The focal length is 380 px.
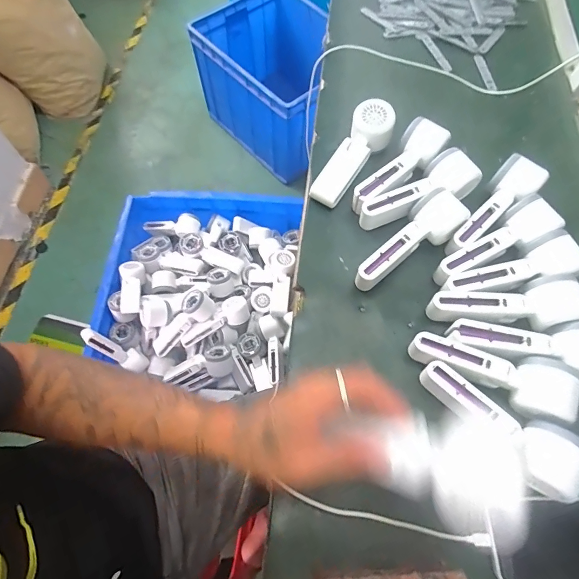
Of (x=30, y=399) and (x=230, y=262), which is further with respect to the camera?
(x=230, y=262)

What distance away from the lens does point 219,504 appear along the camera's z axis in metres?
0.519

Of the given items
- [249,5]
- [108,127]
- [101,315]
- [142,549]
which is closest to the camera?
[142,549]

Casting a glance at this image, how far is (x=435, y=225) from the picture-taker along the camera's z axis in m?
0.470

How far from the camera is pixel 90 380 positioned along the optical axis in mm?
352

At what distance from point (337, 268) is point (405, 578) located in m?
0.326

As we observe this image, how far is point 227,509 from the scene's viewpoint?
1.759 ft

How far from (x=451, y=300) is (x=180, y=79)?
171.5 centimetres

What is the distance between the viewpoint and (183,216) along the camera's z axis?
3.276 feet

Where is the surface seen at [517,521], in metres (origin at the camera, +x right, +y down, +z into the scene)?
(0.225, 0.229, 0.372)

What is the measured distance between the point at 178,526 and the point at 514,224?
581mm

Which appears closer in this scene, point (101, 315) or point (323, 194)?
point (323, 194)

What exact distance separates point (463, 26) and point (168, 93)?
134.5 cm

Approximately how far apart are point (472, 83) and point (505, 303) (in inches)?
16.01

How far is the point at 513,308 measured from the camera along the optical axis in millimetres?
419

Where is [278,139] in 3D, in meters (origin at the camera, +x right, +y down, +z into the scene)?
(-0.037, -0.528, 1.327)

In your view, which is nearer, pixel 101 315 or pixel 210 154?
pixel 101 315

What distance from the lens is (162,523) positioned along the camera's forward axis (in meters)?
0.494

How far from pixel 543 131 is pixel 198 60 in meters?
1.254

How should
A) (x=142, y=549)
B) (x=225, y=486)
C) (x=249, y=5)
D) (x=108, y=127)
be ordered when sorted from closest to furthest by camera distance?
(x=142, y=549) → (x=225, y=486) → (x=249, y=5) → (x=108, y=127)

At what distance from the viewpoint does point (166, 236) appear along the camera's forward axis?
102.6 centimetres

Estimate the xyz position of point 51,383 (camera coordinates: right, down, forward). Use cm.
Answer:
(-21.9, 8.7, 34.6)

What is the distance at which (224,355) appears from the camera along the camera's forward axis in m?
0.818
